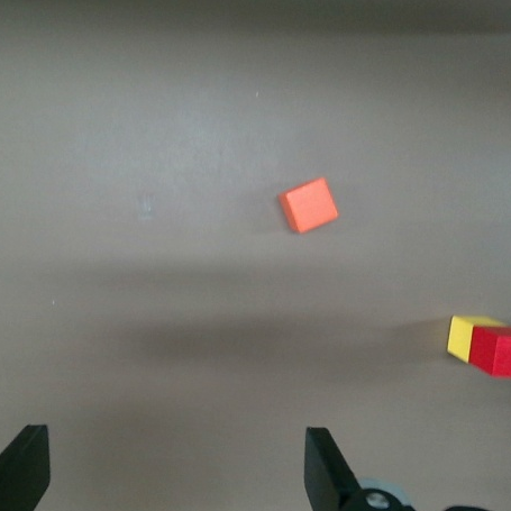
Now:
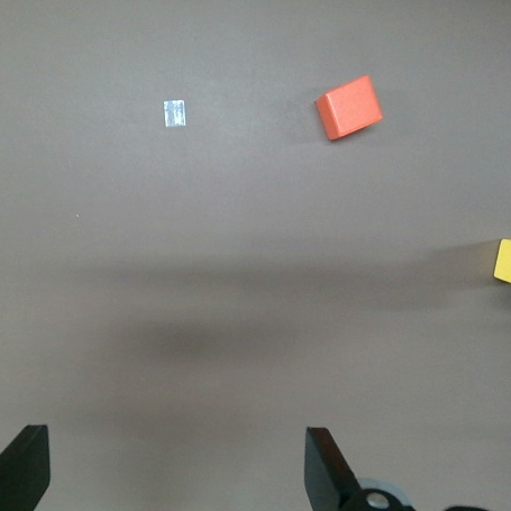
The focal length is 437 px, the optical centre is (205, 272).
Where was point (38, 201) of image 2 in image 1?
[14, 288]
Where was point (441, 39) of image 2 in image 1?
[389, 140]
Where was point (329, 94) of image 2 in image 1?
[289, 194]
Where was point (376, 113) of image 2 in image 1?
[333, 213]
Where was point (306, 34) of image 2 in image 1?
[266, 135]
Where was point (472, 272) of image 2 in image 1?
[426, 346]
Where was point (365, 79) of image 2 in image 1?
[322, 181]
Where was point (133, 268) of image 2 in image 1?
[107, 351]
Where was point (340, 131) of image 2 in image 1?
[301, 227]
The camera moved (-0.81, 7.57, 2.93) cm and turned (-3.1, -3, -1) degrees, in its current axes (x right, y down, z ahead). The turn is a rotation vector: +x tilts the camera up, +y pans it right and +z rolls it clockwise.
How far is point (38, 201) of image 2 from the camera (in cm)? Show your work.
Same point in image 1: (14, 288)
Lens distortion: small
With the camera's turn undone = (14, 288) rotated by (3.1, 3, 1) degrees = (41, 261)
Parallax in y = 261 − 201 = 60 px
Pixels from centre = 261 − 272 = -11 px
Depth = (focal length × move down − pixels from centre × move ahead) ÷ parallax = (437 × 7.57 − (-11) × 2.93) ÷ 60 = (3308.09 − (-32.23)) ÷ 60 = 3340.32 ÷ 60 = 55.7 cm
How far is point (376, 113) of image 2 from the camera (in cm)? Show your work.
Same point in image 1: (333, 213)
Lens distortion: small
With the camera's turn undone = (333, 213) rotated by (3.1, 3, 1) degrees = (361, 190)
Parallax in y = 190 − 113 = 77 px
Pixels from centre = 190 − 272 = -82 px
Depth = (focal length × move down − pixels from centre × move ahead) ÷ parallax = (437 × 7.57 − (-82) × 2.93) ÷ 77 = (3308.09 − (-240.26)) ÷ 77 = 3548.35 ÷ 77 = 46.1 cm
